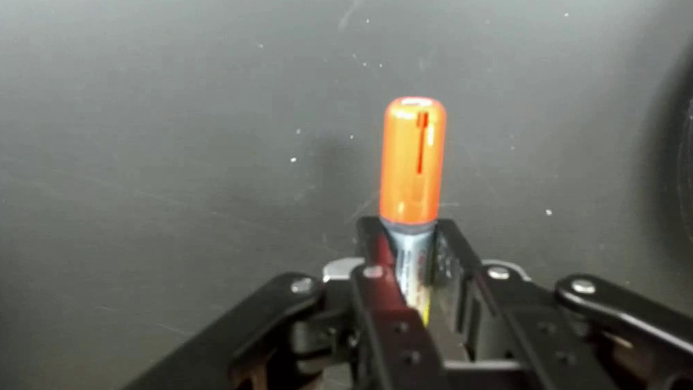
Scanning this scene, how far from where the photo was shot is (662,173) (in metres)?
0.24

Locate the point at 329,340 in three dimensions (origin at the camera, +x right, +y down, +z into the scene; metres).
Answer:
(-0.004, 0.035, 0.121)

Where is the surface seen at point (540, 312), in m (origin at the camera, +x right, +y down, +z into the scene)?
(0.039, 0.024, 0.106)

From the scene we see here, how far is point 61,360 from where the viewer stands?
10.01 inches

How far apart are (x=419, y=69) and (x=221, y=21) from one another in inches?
3.40

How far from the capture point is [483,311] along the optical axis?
0.403 feet

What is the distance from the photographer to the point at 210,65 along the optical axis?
21.5 cm

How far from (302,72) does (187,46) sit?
0.05 metres

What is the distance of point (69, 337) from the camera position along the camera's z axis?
0.25m

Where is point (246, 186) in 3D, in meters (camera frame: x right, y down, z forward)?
(-0.047, -0.004, 0.231)

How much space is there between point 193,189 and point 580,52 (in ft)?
0.59

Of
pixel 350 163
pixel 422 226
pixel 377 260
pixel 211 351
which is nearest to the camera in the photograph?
pixel 211 351

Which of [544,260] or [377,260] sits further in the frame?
[544,260]

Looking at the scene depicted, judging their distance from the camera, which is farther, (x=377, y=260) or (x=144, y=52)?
(x=144, y=52)

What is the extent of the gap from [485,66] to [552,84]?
0.03 metres

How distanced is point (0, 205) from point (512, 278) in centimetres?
22.8

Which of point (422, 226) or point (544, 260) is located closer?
point (422, 226)

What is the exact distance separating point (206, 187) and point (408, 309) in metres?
0.15

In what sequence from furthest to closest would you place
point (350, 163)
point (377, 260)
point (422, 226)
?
point (350, 163) > point (422, 226) > point (377, 260)

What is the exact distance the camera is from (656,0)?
21.5 centimetres

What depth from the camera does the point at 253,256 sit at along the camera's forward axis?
0.791ft

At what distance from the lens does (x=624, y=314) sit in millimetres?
113

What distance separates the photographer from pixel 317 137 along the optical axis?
0.23 meters
